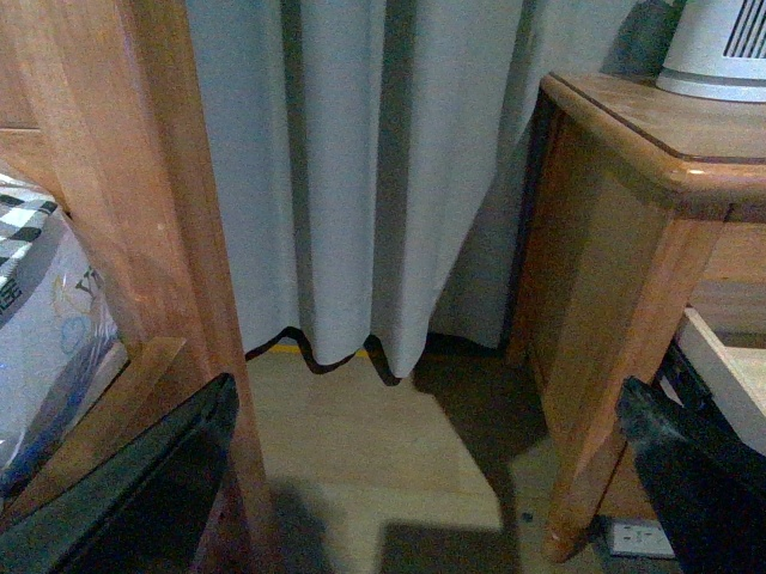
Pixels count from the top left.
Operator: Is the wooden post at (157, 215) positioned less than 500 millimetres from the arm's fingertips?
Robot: Yes.
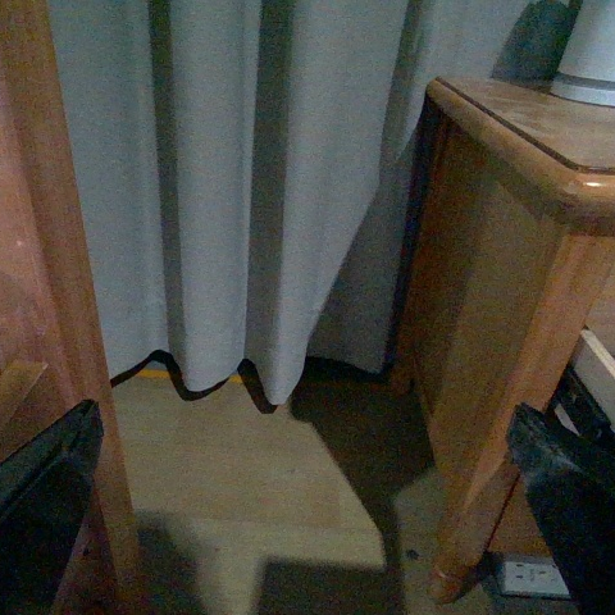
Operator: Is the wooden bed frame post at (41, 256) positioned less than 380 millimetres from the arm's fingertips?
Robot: Yes.
